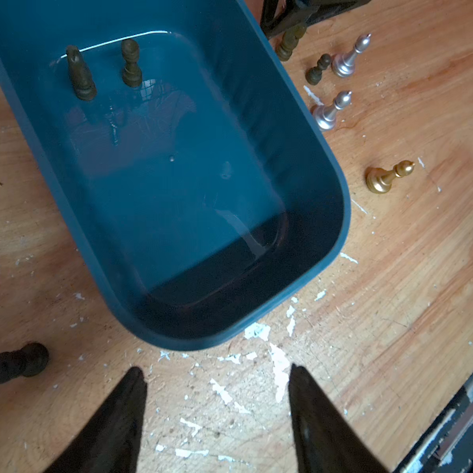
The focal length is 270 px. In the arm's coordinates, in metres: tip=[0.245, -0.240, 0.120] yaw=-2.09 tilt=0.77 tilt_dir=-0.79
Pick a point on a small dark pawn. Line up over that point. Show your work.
Small dark pawn: at (23, 362)
Where the gripper would land: (194, 359)
Error right in the picture: about -0.086 m
Error up in the picture: about -0.003 m
Picture right, in the arm's axes = (cos(yaw), sin(yaw)) = (cos(-2.09), sin(-2.09)) = (-0.496, -0.868)
Picture up, in the arm's axes = (-sin(yaw), cos(yaw)) = (0.868, -0.496)
Move = error right * picture right + error up * picture up = -0.086 * (-0.496, -0.868) + (-0.003) * (0.868, -0.496) = (0.040, 0.076) m
Goal = tip + move = (0.245, -0.240) + (0.040, 0.076) = (0.285, -0.164) m
Distance to move = sqrt(0.040^2 + 0.076^2) = 0.086 m
Lined up before moving (within 0.02 m)? 0.086 >= 0.02, so no
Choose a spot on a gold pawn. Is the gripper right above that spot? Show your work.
Gold pawn: at (381, 178)
Where the gripper would land: (194, 359)
Error right in the picture: about 0.188 m
Error up in the picture: about 0.134 m
Picture right, in the arm's axes = (cos(yaw), sin(yaw)) = (cos(-2.09), sin(-2.09)) = (-0.496, -0.868)
Picture up, in the arm's axes = (-sin(yaw), cos(yaw)) = (0.868, -0.496)
Move = error right * picture right + error up * picture up = 0.188 * (-0.496, -0.868) + 0.134 * (0.868, -0.496) = (0.023, -0.230) m
Goal = tip + move = (0.245, -0.240) + (0.023, -0.230) = (0.268, -0.470) m
Distance to move = sqrt(0.023^2 + (-0.230)^2) = 0.231 m
Lined up (within 0.02 m)? 0.231 >= 0.02, so no
